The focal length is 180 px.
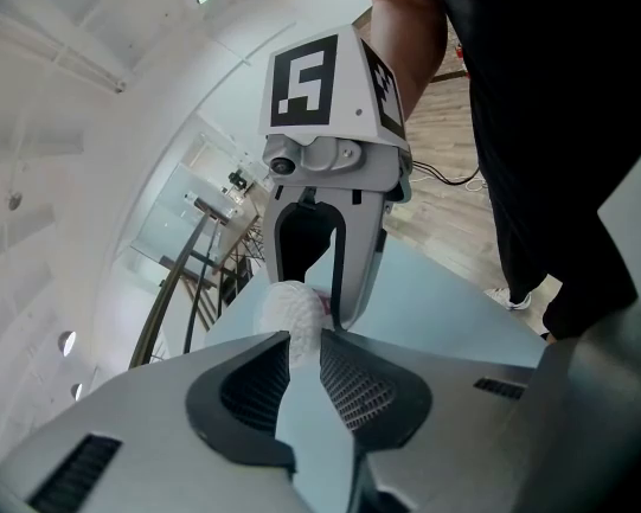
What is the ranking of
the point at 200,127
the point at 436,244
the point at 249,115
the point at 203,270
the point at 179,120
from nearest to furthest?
the point at 436,244
the point at 203,270
the point at 179,120
the point at 249,115
the point at 200,127

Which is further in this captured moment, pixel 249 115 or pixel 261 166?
pixel 261 166

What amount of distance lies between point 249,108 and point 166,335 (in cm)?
360.6

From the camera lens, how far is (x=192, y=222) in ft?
12.861

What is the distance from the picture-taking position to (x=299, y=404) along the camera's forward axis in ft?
0.957

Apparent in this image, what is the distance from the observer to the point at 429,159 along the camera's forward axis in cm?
139.6

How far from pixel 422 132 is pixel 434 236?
1363 mm

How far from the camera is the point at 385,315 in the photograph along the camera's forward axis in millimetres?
287

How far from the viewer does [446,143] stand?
1322 millimetres

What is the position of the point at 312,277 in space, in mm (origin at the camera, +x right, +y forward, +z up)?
(-21, 464, -56)

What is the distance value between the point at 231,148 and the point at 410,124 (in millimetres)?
3520

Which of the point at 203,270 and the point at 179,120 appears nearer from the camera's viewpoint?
the point at 203,270

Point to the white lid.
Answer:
(287,307)

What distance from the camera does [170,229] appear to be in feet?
12.178

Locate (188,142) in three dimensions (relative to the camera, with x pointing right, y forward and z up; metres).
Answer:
(-2.924, 2.925, 2.551)

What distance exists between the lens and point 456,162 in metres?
1.193

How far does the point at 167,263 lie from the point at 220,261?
7.917ft

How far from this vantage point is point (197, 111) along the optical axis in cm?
178.8
